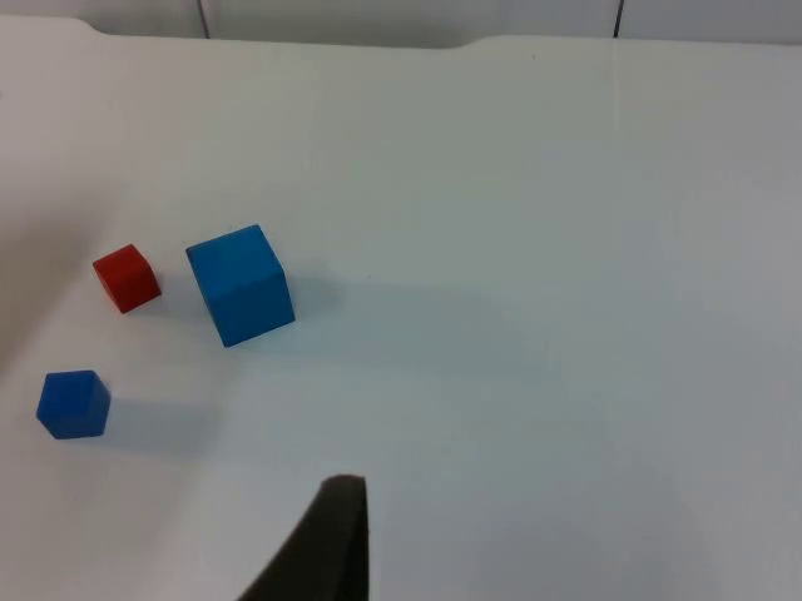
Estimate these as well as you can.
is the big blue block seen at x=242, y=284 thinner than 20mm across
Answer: no
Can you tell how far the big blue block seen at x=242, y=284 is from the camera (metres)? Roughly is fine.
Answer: around 0.46m
